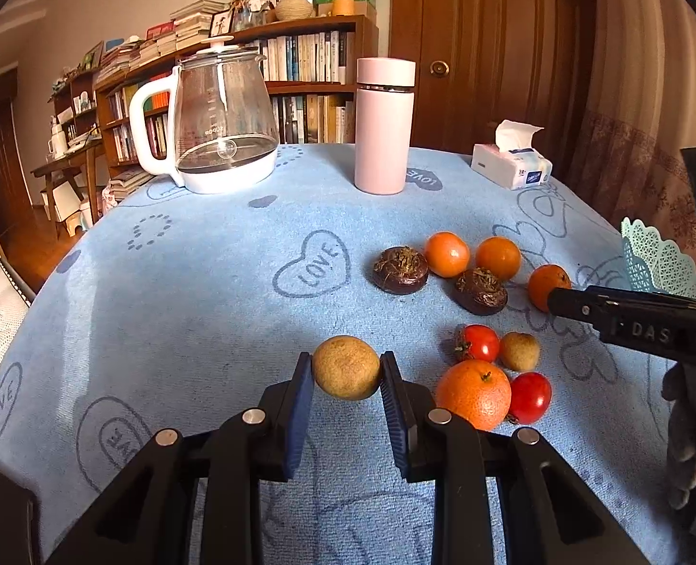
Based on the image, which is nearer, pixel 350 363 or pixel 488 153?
pixel 350 363

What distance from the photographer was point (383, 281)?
205mm

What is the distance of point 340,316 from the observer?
7.59 inches

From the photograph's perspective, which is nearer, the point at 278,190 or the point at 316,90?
the point at 278,190

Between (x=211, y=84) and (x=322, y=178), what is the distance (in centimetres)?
19.1

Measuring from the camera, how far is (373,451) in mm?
126

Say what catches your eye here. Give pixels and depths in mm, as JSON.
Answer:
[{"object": "blue cloth", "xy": [182, 305], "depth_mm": 188}, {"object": "small tan fruit", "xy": [520, 351], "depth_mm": 150}]

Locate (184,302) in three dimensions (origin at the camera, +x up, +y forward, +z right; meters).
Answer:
(-0.014, 0.191, -0.118)

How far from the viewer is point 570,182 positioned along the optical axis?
815 mm

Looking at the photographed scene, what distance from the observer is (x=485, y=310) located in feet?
0.62

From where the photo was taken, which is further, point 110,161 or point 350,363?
point 110,161

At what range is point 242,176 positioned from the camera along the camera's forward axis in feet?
1.09

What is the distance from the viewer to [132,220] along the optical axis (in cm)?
26.7

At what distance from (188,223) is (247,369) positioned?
0.19m

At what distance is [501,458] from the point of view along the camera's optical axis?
61mm

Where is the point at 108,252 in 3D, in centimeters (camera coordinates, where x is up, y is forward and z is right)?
(3.1, 22.3, -24.1)

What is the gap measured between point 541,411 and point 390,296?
0.420 feet

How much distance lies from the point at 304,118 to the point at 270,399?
1.13 m
